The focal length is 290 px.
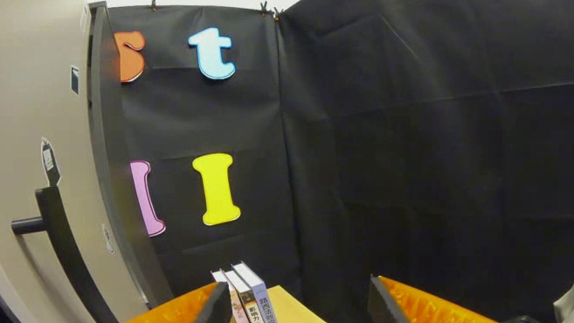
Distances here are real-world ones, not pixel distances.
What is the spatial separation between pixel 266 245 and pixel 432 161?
829 millimetres

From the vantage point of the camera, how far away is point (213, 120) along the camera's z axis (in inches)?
42.92

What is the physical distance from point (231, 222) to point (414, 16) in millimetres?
1079

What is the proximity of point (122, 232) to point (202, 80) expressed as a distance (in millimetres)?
847

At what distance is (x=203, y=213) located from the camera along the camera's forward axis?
105.7 cm

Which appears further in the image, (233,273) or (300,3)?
(300,3)

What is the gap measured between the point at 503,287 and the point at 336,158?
0.788 metres

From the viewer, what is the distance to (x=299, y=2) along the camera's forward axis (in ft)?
3.531

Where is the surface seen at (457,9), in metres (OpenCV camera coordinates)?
(0.436, -0.445, 0.515)

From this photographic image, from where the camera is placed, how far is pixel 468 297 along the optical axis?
606mm

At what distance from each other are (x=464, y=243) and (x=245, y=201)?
33.62 inches

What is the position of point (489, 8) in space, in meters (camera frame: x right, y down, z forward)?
(0.490, -0.423, 0.442)

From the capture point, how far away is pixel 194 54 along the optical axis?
3.397 feet

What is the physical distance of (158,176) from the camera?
3.163ft

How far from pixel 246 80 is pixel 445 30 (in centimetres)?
84.8

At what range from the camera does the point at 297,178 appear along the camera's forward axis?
1.255 meters

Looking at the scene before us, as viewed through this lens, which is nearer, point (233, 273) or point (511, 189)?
point (511, 189)

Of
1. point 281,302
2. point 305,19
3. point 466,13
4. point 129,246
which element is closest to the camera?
point 129,246

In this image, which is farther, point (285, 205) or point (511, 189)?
point (285, 205)

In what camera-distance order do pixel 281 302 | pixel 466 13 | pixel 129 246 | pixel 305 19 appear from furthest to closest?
pixel 305 19 → pixel 281 302 → pixel 466 13 → pixel 129 246

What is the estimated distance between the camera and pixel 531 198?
0.464m

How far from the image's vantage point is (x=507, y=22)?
0.420 metres

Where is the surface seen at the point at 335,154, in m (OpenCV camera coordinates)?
(0.187, -0.029, 1.072)
